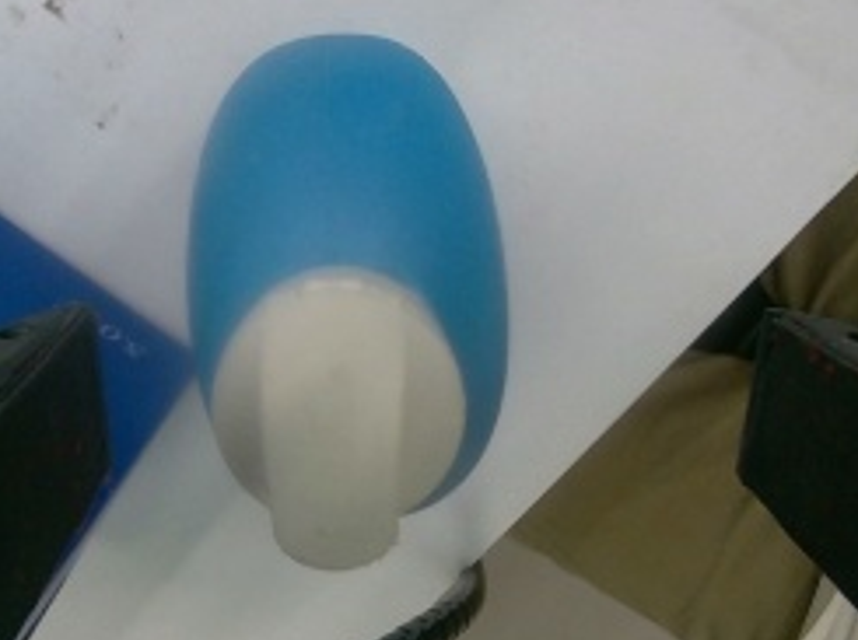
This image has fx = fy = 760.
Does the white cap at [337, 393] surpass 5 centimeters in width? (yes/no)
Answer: No.
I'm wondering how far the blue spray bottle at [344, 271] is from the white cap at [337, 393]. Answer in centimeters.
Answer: It comes to 2.0 centimeters.
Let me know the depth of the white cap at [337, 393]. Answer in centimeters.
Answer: Depth: 8.5 centimeters.
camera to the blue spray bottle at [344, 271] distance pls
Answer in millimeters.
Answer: That's 99 millimeters.
